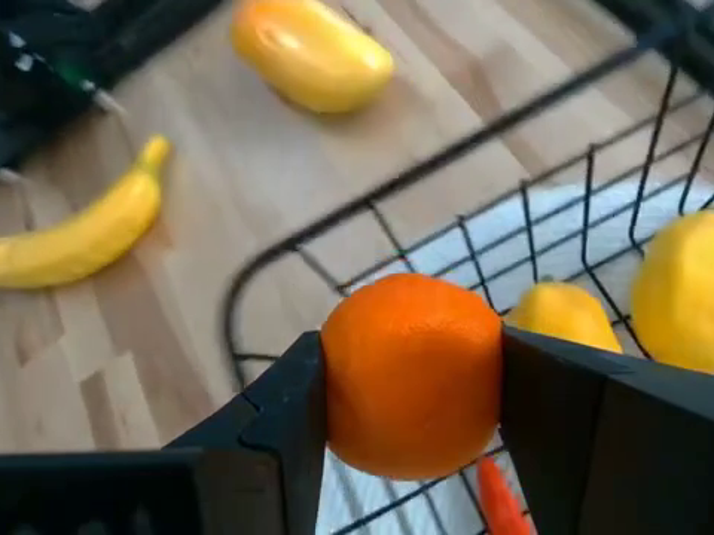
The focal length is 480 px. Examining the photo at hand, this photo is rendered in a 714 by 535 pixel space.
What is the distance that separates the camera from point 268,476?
6.1 centimetres

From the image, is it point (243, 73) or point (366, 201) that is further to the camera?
point (243, 73)

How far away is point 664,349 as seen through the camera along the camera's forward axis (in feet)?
0.63

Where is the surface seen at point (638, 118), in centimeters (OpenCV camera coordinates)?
(15.3, -8.1, 25.8)

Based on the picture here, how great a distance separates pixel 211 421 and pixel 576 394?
5.2 centimetres

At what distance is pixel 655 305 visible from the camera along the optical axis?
19.5 centimetres

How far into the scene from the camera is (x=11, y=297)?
36.4 centimetres

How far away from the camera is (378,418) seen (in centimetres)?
9.1

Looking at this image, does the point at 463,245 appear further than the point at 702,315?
Yes

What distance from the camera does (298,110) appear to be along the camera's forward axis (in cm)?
33.4

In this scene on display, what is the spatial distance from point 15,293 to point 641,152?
431 mm

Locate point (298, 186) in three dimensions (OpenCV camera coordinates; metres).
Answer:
(-0.038, -0.053, 0.314)

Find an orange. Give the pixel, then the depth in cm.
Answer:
[411,373], 9.1 cm

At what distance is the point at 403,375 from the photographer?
0.09m

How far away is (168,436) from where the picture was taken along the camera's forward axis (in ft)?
0.93

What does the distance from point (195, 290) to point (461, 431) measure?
0.25m

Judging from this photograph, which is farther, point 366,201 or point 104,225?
point 104,225

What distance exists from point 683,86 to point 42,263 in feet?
1.32
